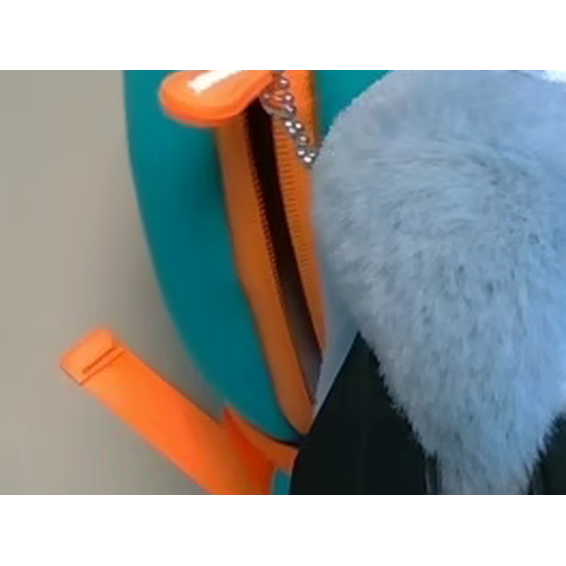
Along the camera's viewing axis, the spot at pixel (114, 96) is 52.5 cm out.
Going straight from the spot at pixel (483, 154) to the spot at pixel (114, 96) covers 45.5 cm.
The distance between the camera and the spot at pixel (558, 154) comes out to 9.6 cm.
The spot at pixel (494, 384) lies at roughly 9.1 cm from the camera.
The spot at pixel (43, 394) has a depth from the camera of 40.6 cm.
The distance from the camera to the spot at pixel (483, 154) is 9.7 cm.
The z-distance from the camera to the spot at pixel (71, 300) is 43.6 cm.
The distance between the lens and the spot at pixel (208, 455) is 37.2 cm.
